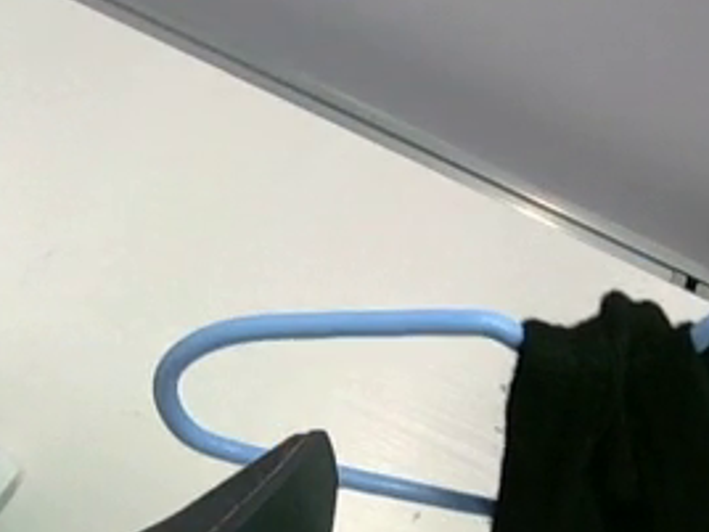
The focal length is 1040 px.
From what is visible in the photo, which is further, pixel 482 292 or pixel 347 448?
pixel 482 292

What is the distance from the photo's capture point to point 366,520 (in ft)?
1.785

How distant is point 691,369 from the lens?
148 millimetres

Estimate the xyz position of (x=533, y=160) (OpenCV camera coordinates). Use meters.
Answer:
(0.125, -0.073, 0.718)

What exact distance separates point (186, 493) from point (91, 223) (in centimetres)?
17.1

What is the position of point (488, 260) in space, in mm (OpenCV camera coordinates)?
(85, -3, 650)

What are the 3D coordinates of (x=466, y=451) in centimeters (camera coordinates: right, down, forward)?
(6.3, 10.4, 57.5)

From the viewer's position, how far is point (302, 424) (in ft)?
1.869

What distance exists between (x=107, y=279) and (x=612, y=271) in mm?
307

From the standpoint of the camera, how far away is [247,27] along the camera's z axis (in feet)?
2.417

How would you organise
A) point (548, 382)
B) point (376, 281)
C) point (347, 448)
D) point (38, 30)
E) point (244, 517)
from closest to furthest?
point (244, 517) < point (548, 382) < point (347, 448) < point (376, 281) < point (38, 30)

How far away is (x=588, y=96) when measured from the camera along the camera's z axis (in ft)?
2.175

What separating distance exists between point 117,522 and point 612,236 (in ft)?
1.224

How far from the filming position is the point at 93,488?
53.5 cm

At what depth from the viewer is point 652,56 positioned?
618 mm

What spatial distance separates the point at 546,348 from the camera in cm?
15.0

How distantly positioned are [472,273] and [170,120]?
0.207 m

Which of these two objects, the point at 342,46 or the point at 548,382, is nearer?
the point at 548,382

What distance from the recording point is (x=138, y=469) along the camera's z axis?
0.543m

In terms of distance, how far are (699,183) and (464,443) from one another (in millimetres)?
248

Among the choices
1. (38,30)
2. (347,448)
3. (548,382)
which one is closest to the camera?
(548,382)

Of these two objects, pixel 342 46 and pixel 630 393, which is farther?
pixel 342 46

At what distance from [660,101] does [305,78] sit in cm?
24.1
